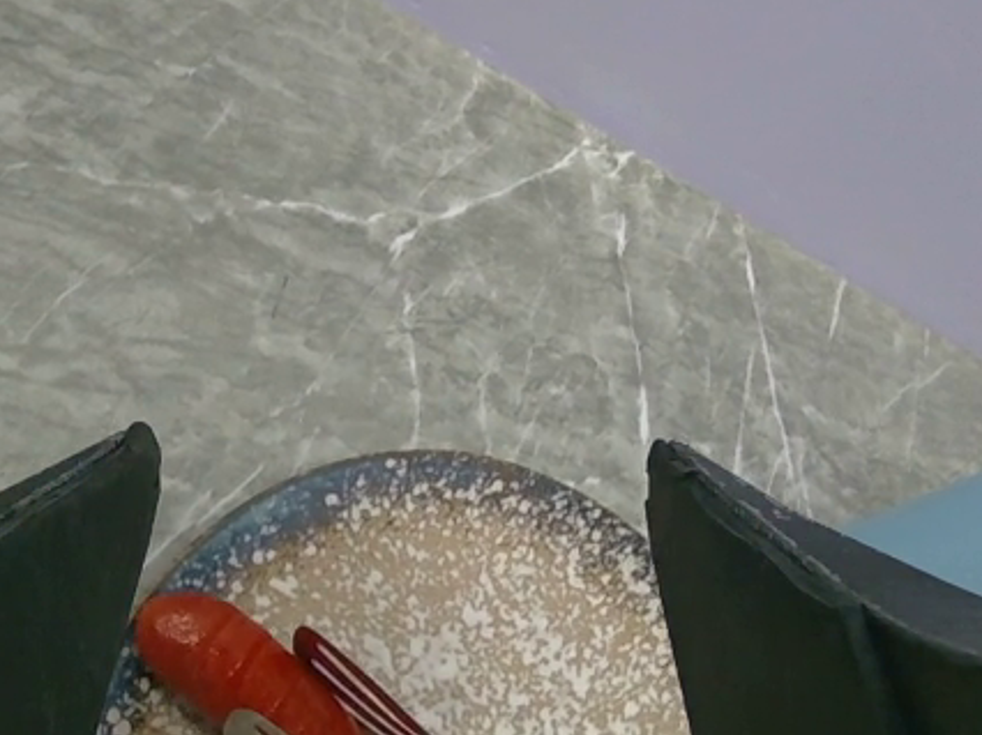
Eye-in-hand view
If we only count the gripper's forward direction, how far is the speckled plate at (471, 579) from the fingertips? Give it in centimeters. about 6.6 cm
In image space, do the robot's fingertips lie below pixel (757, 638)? no
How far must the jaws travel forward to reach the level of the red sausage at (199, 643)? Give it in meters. about 0.011 m
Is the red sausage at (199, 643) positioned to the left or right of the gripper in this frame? left
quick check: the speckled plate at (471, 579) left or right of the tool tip right
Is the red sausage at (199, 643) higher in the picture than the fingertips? no
